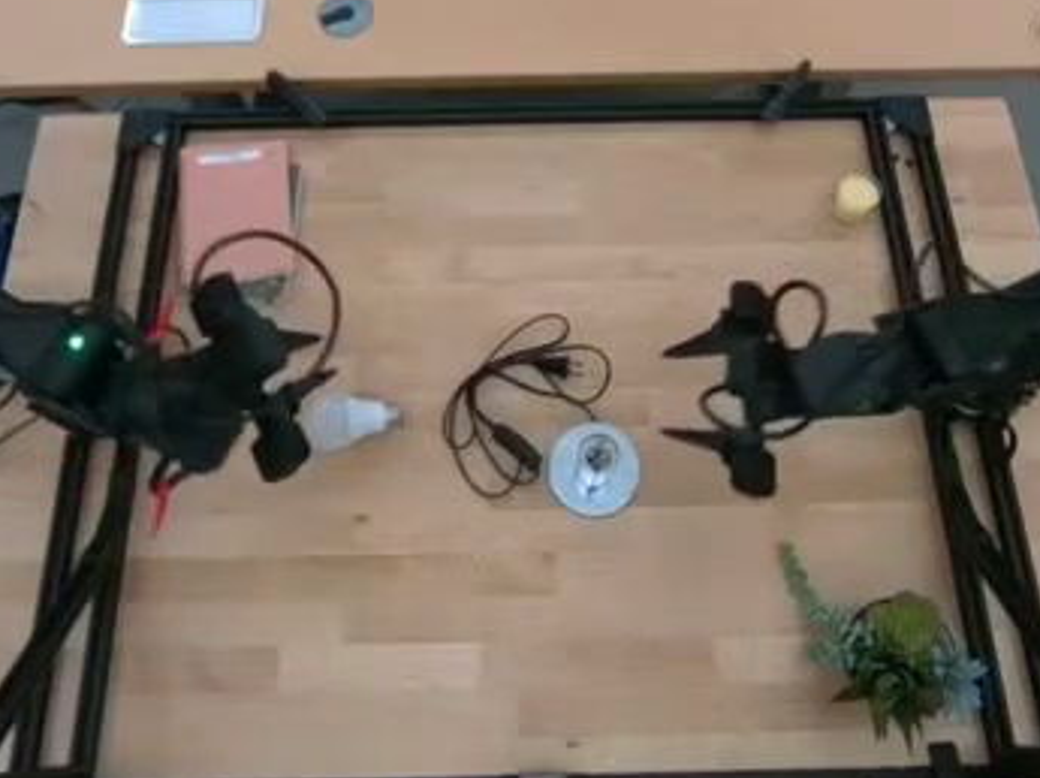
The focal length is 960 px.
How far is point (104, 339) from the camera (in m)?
0.730
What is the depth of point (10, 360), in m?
0.710
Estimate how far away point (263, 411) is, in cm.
83.8
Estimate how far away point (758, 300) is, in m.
0.862
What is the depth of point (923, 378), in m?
0.753
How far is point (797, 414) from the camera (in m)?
0.824
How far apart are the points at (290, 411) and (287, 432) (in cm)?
2.8
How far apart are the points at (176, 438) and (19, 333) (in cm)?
14.6
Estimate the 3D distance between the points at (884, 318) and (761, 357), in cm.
10.3
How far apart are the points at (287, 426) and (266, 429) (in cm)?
1.8
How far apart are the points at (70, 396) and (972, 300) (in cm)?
70.1
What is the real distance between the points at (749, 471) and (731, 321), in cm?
13.9
